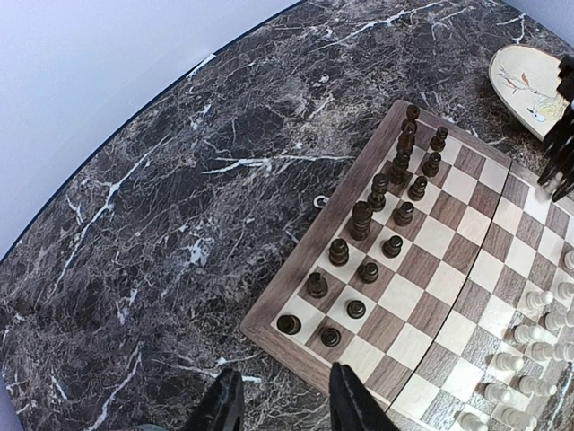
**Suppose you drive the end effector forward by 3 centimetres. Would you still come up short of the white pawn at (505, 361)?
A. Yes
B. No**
A. Yes

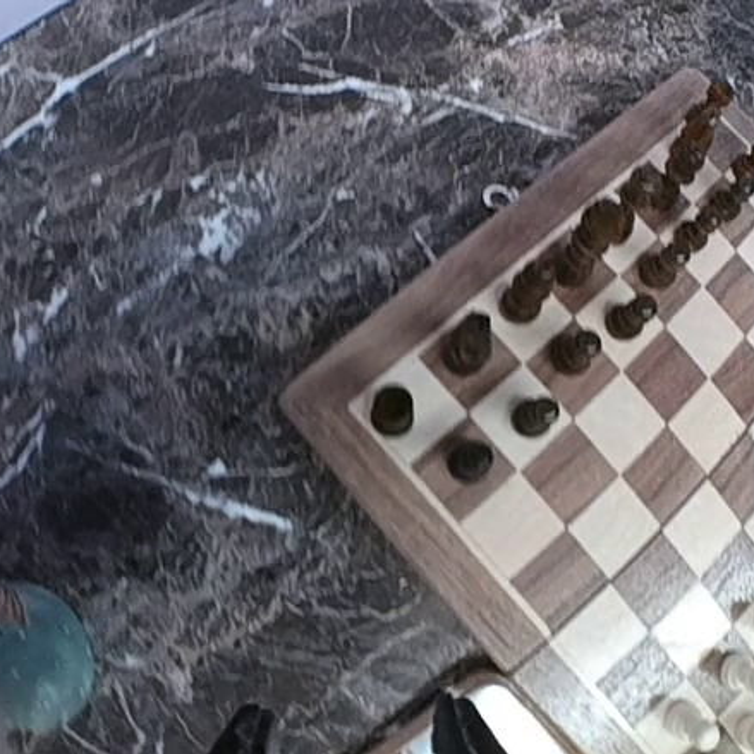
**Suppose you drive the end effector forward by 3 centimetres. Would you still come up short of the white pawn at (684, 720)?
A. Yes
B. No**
A. Yes

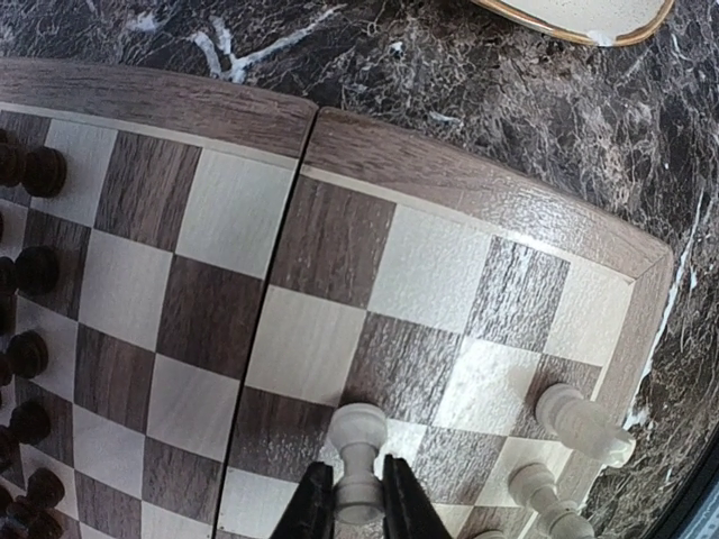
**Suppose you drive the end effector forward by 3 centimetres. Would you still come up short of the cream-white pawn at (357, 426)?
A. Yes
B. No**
B. No

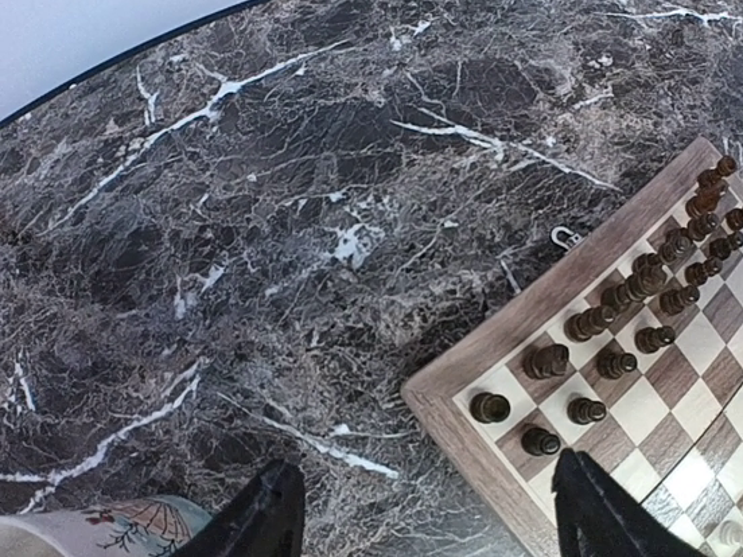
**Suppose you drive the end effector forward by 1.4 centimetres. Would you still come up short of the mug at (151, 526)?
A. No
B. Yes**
B. Yes

